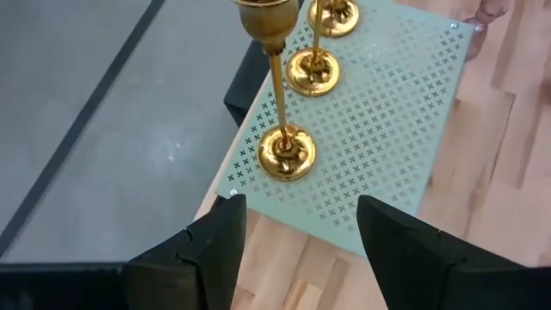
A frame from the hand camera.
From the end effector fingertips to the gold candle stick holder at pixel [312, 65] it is 0.26 m.
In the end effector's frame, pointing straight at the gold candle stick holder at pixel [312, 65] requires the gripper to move up.
